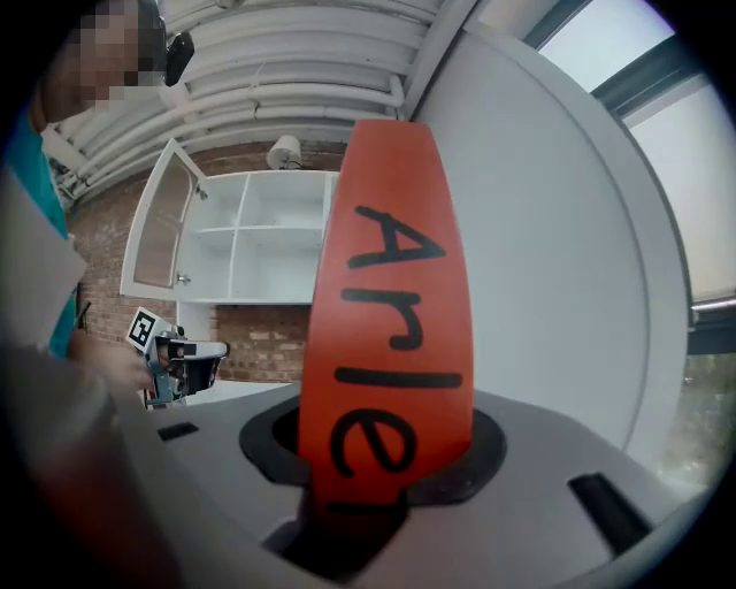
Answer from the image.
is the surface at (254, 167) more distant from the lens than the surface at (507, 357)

Yes

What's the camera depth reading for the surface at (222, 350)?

0.235m

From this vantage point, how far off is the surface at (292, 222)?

0.923m

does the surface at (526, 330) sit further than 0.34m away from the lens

Yes

